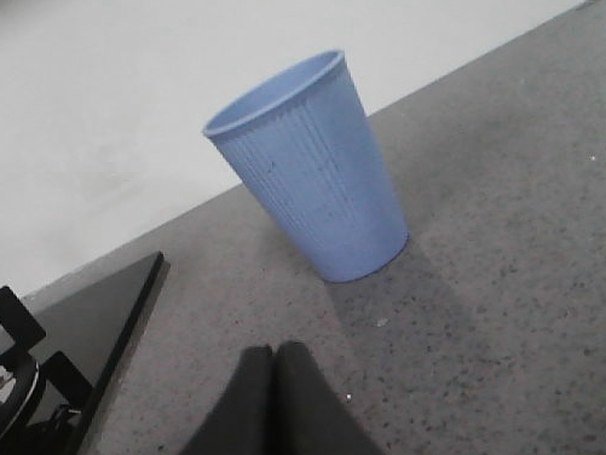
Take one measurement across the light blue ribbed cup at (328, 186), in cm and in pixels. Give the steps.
Real size ≈ 12.2 cm
Endpoints: (266, 81), (378, 268)
Apparent size = √((378 - 266)² + (268 - 81)²) = 218 px
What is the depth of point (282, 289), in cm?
34.9
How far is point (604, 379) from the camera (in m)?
0.185
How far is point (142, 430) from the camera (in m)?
0.298
